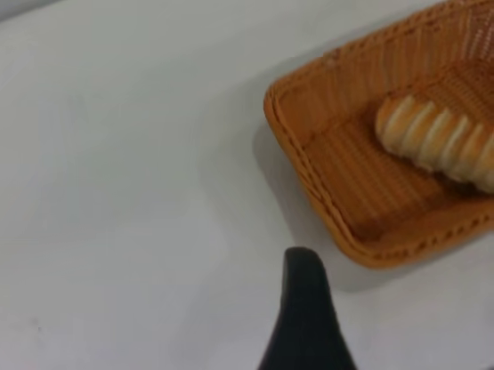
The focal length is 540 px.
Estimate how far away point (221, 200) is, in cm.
55.2
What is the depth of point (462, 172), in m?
0.501
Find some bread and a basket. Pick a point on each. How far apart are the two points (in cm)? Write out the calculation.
Bread: pixel (443, 140), depth ≈ 49.6 cm
Basket: pixel (390, 213), depth ≈ 52.0 cm
Offset in the image plane ≈ 7.9 cm
Depth offset = 52.0 - 49.6 = 2.4 cm
Straight-line distance = sqrt(offset in the image plane^2 + depth offset^2) = sqrt(7.9^2 + 2.4^2) = 8.3 cm
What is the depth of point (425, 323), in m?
0.492
